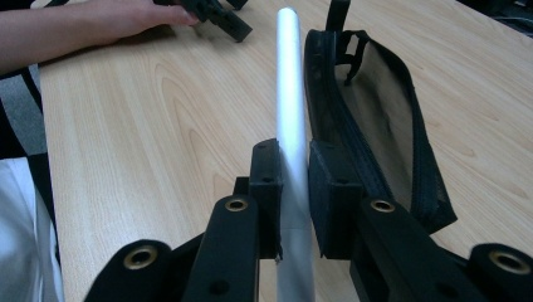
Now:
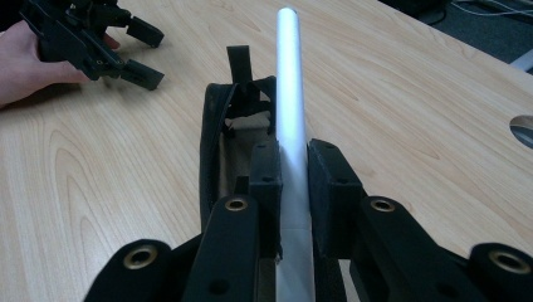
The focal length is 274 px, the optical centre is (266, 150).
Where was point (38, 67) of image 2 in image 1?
[155, 7]
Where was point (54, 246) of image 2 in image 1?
[170, 146]
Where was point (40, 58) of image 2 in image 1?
[154, 1]
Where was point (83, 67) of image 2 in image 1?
[196, 9]
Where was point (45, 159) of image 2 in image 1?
[153, 84]
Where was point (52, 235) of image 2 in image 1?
[167, 139]
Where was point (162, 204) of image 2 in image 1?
[258, 127]
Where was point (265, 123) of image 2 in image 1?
[342, 77]
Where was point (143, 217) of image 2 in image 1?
[243, 134]
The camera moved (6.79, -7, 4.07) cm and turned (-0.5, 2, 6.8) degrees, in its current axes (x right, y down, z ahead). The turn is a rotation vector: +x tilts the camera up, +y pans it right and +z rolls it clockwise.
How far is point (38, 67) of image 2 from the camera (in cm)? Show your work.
In image 1: (155, 7)
Lens distortion: small
With the camera's turn undone = (155, 7) rotated by (0.5, -2, -6.8) degrees = (126, 17)
Shift in x = 126 - 38 = 88 px
Pixels from centre = 126 - 266 = -140 px
Depth = (focal length * move right - pixels from centre * move ahead) / shift = (274 * 6.79 - (-140) * 4.07) / 88 = (1860.46 - (-569.8)) / 88 = 2430.26 / 88 = 27.6 cm
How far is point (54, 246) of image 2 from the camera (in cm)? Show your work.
In image 1: (170, 146)
Lens distortion: small
With the camera's turn undone = (170, 146) rotated by (0.5, -2, -6.8) degrees = (159, 156)
Shift in x = 159 - 54 = 105 px
Pixels from centre = 159 - 266 = -107 px
Depth = (focal length * move right - pixels from centre * move ahead) / shift = (274 * 6.79 - (-107) * 4.07) / 105 = (1860.46 - (-435.49)) / 105 = 2295.95 / 105 = 21.9 cm
